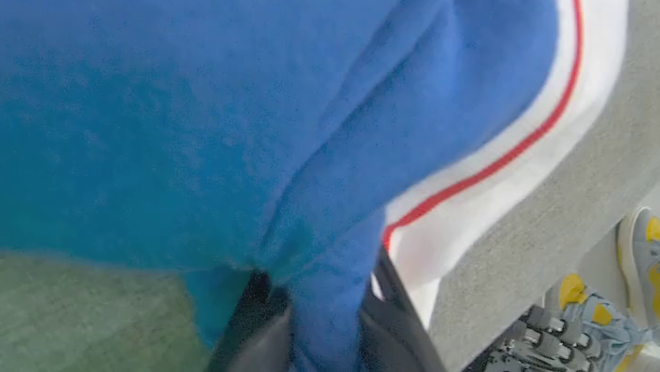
Q: Find the distance between point [33, 344] and the camera.
Options: 2.9 inches | 5.8 inches
A: 2.9 inches
Q: quick q: point [647, 90] under 20 inches from the cam?
Options: Yes | No
A: Yes
Q: I want to know how far point [629, 138] is from the camera.
Options: 3.7 inches | 8.0 inches
A: 8.0 inches
Q: How far away does point [471, 319] sit from the point where this was shot?
Options: 3.4 inches | 6.2 inches
A: 6.2 inches
Q: Estimate how far from the lens point [624, 105] is.
Options: 7.6 inches | 4.2 inches | 13.9 inches
A: 7.6 inches
